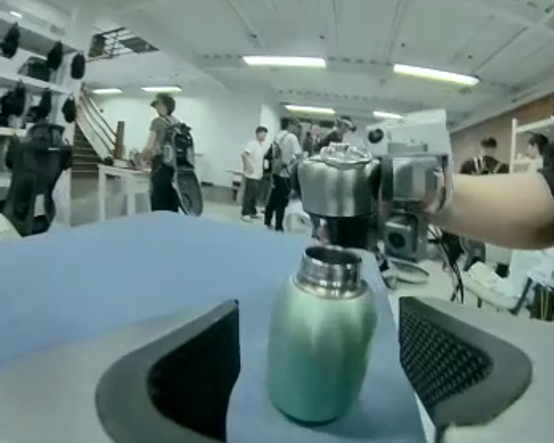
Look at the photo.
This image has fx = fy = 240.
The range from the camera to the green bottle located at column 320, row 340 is 0.5 feet.
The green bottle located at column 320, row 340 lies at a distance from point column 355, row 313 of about 0.1 feet.
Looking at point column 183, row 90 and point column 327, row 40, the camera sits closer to point column 327, row 40.
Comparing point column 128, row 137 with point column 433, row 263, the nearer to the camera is point column 433, row 263.
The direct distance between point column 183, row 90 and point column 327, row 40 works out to 11.8 feet.
